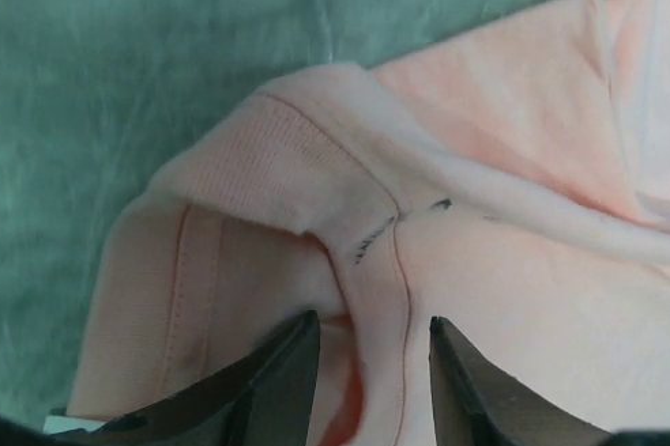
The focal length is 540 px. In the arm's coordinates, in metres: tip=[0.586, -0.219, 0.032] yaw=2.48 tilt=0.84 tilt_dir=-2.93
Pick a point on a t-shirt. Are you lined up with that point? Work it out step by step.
T-shirt: at (529, 286)
Where the gripper would land if lowered vertically: (355, 317)
Gap right in the picture: about 0.079 m
Gap up in the picture: about -0.006 m, ignoring height (the point only appears above the landing spot because of the viewpoint)
Picture right, in the arm's axes = (cos(yaw), sin(yaw)) = (cos(2.48), sin(2.48)) = (-0.789, 0.614)
Picture up, in the arm's axes = (-sin(yaw), cos(yaw)) = (-0.614, -0.789)
Move = gap right * picture right + gap up * picture up = 0.079 * (-0.789, 0.614) + (-0.006) * (-0.614, -0.789) = (-0.059, 0.053) m
New position = tip + move = (0.586, -0.219) + (-0.059, 0.053) = (0.527, -0.166) m
Distance to move = sqrt((-0.059)^2 + 0.053^2) = 0.079 m
Lined up (within 0.02 m)? 0.079 >= 0.02, so no
